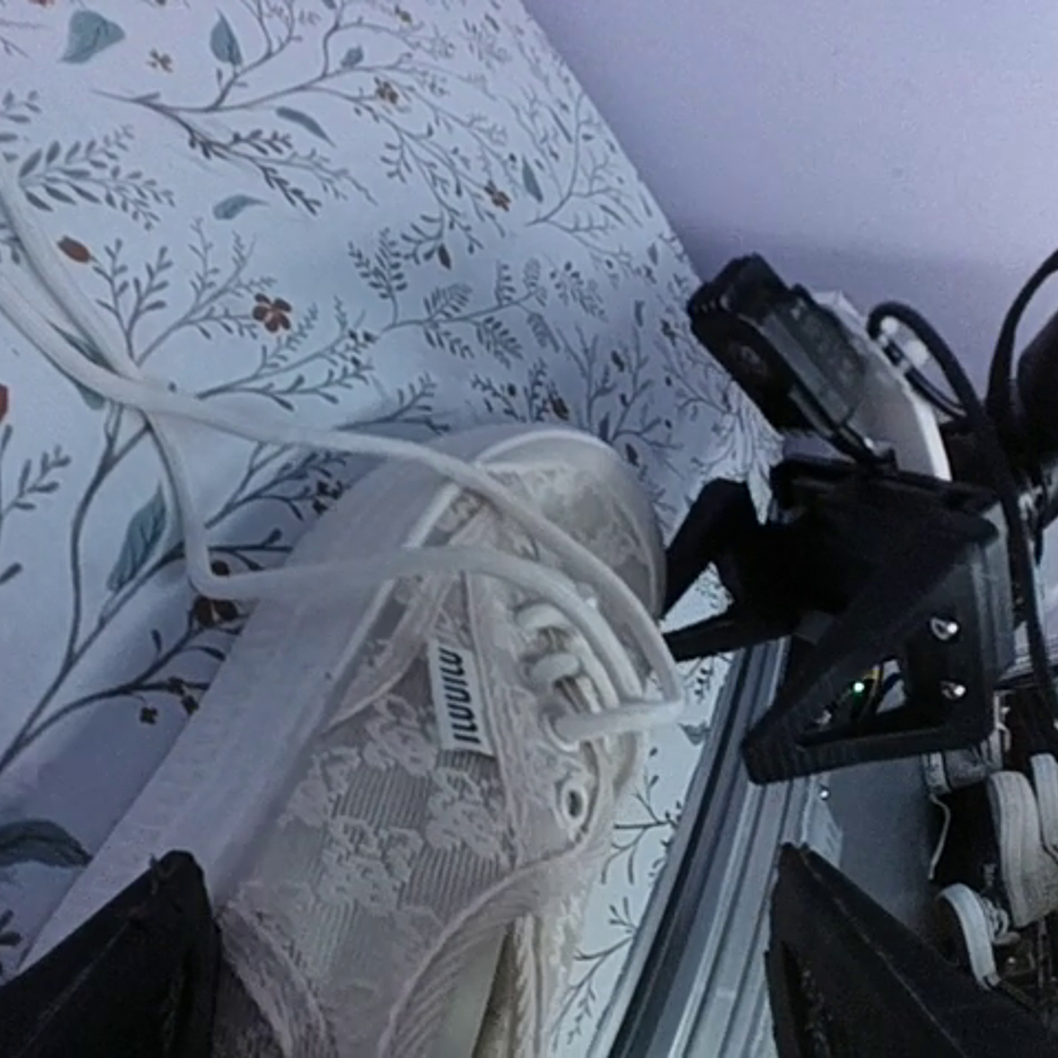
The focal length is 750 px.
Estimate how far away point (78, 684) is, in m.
0.134
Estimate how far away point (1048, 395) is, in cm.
19.9
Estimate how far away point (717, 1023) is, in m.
0.256
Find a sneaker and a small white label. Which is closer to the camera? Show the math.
Sneaker: at (1037, 887), depth ≈ 58.0 cm
Small white label: at (459, 704), depth ≈ 14.7 cm
Compare the depths: 14.7 < 58.0
Closer to the camera: small white label
